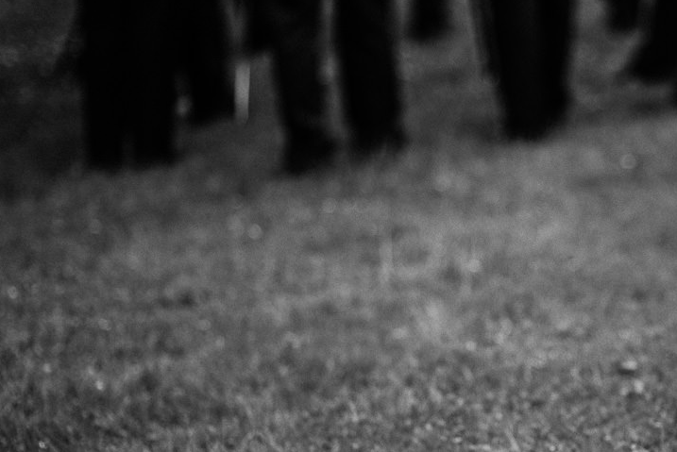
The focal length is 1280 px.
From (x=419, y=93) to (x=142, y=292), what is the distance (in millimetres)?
4650

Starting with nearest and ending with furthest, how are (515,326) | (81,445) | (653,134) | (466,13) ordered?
(81,445) → (515,326) → (653,134) → (466,13)

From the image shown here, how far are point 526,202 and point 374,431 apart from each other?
3133 millimetres

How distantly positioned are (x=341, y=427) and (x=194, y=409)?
68 cm

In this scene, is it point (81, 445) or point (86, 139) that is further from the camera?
point (86, 139)

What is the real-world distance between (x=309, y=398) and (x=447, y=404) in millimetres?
577

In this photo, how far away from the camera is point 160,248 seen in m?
7.37

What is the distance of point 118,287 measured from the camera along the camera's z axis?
6.78 meters

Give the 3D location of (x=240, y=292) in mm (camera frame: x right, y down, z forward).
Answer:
(-493, 342, 6601)

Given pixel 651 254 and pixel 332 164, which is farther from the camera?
pixel 332 164

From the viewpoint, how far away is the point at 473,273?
6.54m

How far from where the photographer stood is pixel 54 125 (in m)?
10.5

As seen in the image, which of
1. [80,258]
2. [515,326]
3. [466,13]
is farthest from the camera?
[466,13]

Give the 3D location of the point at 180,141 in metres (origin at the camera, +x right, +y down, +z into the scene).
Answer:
(-1.17, -0.63, 9.87)

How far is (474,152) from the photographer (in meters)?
8.81

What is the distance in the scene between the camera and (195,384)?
540 cm

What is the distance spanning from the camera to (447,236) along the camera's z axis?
7113 millimetres

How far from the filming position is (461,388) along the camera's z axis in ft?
16.9

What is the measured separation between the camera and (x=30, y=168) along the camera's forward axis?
9.24 meters

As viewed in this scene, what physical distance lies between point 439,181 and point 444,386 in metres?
3.09

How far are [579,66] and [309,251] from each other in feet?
16.4

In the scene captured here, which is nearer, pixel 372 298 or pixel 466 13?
pixel 372 298

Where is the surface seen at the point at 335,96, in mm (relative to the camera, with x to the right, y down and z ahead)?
(-16, -1092, 11007)
